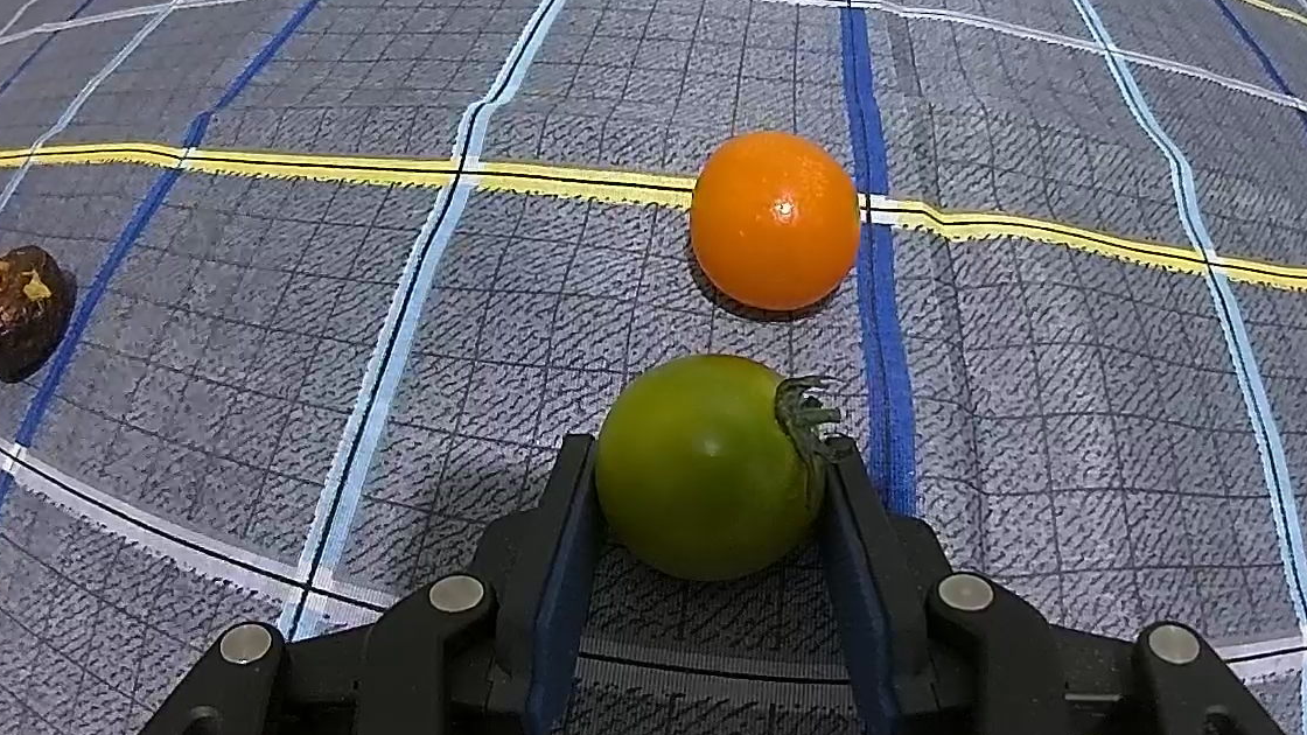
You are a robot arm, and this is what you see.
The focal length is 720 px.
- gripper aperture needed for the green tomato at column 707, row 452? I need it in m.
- 0.034 m
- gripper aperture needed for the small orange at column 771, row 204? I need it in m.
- 0.033 m
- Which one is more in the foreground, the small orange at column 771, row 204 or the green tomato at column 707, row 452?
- The green tomato
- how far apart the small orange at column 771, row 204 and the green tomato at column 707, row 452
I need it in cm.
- 5.4 cm
